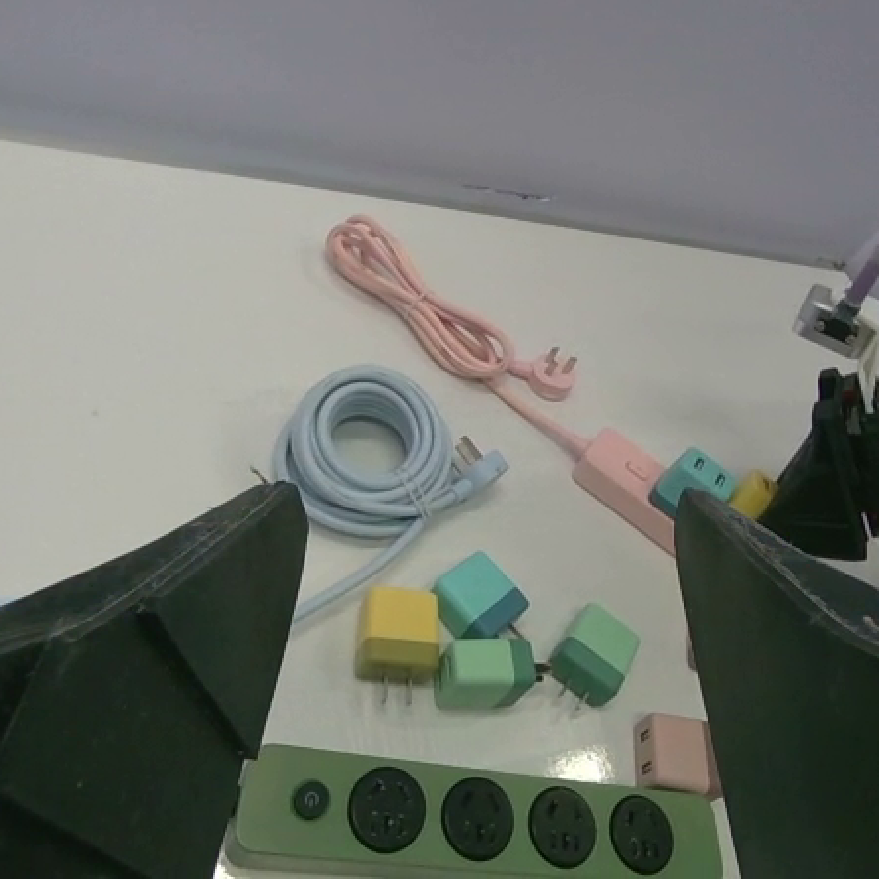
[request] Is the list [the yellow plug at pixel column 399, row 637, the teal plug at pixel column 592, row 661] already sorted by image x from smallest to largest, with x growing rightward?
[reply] yes
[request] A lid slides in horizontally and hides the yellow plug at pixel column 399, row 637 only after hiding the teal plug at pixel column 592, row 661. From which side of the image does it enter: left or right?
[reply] right
